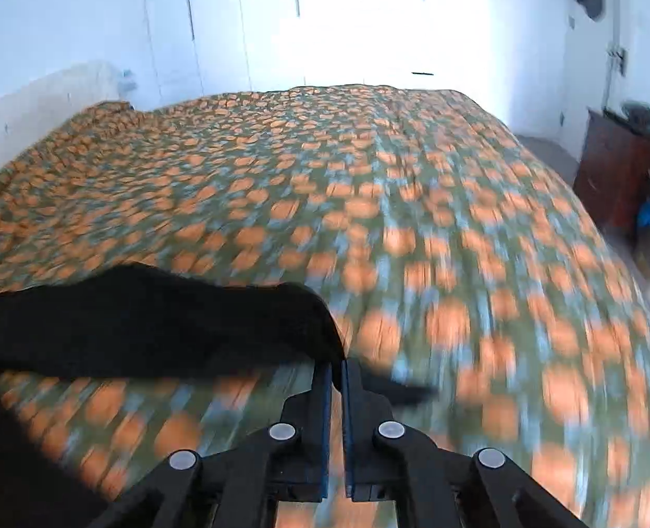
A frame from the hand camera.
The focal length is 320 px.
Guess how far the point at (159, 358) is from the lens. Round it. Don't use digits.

thirty-two centimetres

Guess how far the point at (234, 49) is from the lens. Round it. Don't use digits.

one hundred seventy-nine centimetres

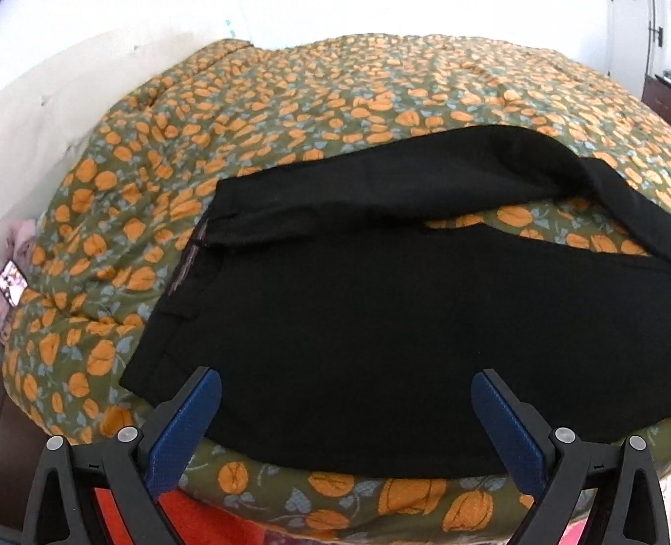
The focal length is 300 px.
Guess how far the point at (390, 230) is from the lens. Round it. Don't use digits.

twenty-nine centimetres

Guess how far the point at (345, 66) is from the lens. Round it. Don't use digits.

eighty-eight centimetres

